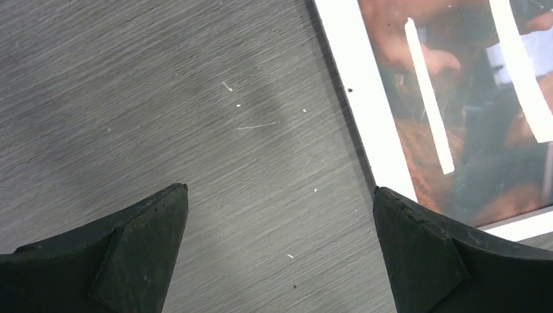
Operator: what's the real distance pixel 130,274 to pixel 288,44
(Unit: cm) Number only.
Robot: 20.8
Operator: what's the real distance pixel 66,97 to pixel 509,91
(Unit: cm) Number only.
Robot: 37.9
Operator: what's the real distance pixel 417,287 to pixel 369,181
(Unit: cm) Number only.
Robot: 19.7
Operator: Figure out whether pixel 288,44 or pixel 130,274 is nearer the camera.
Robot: pixel 130,274
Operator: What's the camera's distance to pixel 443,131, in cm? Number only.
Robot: 28.6
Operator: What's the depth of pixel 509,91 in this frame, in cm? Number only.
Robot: 28.1
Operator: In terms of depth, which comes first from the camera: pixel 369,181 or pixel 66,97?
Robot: pixel 66,97
